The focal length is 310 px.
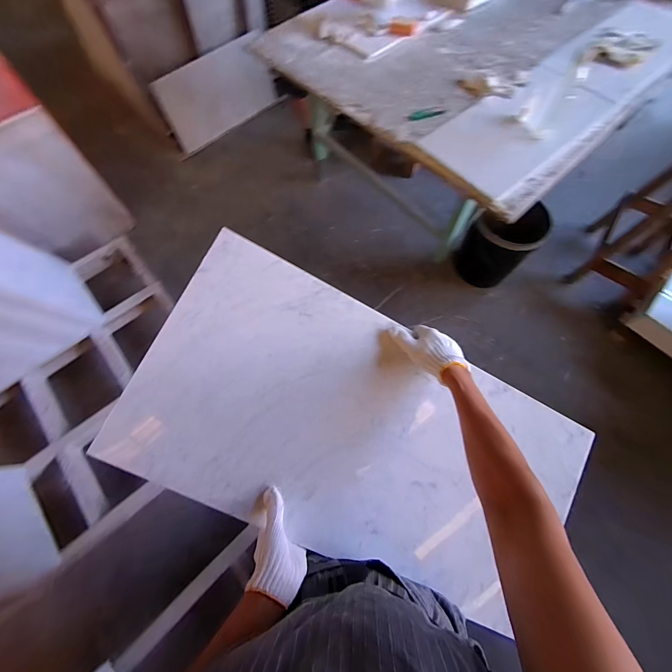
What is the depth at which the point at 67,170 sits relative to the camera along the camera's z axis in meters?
1.57

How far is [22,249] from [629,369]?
2.74 metres

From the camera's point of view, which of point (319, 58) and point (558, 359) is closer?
point (319, 58)

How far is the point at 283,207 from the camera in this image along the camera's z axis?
176.6 centimetres

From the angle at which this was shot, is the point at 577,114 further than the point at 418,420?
Yes

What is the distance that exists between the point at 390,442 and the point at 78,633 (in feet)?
4.80

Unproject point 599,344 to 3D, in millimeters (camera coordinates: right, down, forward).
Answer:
(1317, 45, 1555)

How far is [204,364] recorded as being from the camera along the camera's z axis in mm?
499

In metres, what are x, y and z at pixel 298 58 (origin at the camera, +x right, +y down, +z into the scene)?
(-0.139, -1.033, 1.155)

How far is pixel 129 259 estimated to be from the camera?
63.93 inches

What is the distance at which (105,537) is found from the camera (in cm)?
115.1

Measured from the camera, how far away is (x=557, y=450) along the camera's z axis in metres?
0.59

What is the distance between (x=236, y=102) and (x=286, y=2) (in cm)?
95.3

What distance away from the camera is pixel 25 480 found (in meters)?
1.21

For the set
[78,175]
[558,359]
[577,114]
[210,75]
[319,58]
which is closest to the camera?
[577,114]

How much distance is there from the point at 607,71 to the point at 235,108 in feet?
6.80

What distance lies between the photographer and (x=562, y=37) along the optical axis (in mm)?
1154

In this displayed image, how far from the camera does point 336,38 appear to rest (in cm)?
115.9

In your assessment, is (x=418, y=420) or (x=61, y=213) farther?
(x=61, y=213)

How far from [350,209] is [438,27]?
0.77 m

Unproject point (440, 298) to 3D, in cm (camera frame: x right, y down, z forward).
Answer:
(52.9, -18.9, 156.8)

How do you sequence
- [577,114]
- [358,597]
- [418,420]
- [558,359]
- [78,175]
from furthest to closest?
1. [78,175]
2. [558,359]
3. [577,114]
4. [418,420]
5. [358,597]

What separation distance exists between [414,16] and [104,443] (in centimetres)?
168.1
